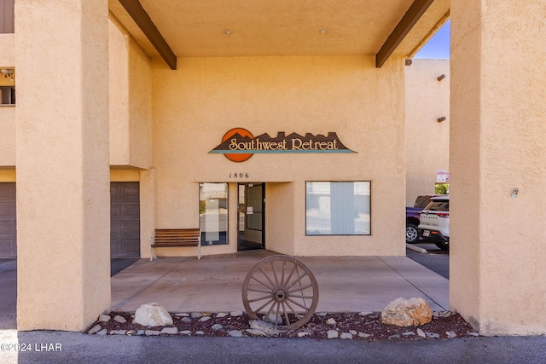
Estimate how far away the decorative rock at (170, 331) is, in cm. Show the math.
Edges: (160, 331), (178, 330)
Real span ~ 23.3 cm
Span in the image = sqrt((178 - 160)**2 + (331 - 330)**2) = 18 px
Focal length ~ 350 px
Depth = focal length * real span / span in the image = 350 * 23.3 / 18 = 453.1 cm
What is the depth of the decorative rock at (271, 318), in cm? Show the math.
Edges: (263, 316), (282, 323)
Real span ~ 29.5 cm
Span in the image = sqrt((282 - 263)**2 + (323 - 316)**2) = 20 px
Depth = focal length * real span / span in the image = 350 * 29.5 / 20 = 516.2 cm
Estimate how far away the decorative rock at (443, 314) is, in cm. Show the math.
Edges: (432, 314), (452, 314)
Real span ~ 29.1 cm
Span in the image = 452 - 432 = 20 px
Depth = focal length * real span / span in the image = 350 * 29.1 / 20 = 509.2 cm
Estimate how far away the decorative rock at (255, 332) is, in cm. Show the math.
Edges: (246, 331), (265, 333)
Real span ~ 25.1 cm
Span in the image = sqrt((265 - 246)**2 + (333 - 331)**2) = 19 px
Depth = focal length * real span / span in the image = 350 * 25.1 / 19 = 462.4 cm
